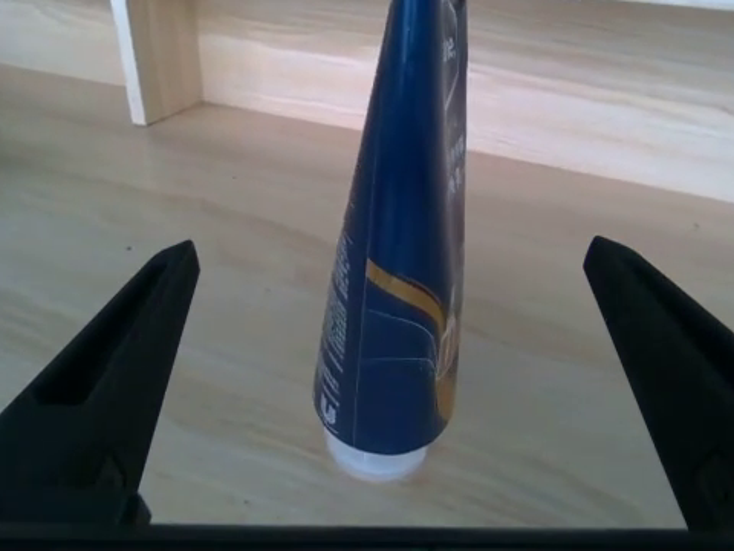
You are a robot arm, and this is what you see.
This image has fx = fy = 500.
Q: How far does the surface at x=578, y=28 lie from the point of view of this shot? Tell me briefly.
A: The distance between the lens and the surface at x=578, y=28 is 0.431m.
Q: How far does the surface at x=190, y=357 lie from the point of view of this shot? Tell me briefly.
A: The distance between the lens and the surface at x=190, y=357 is 0.256m.
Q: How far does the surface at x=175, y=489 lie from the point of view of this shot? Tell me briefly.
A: The distance between the lens and the surface at x=175, y=489 is 0.197m.
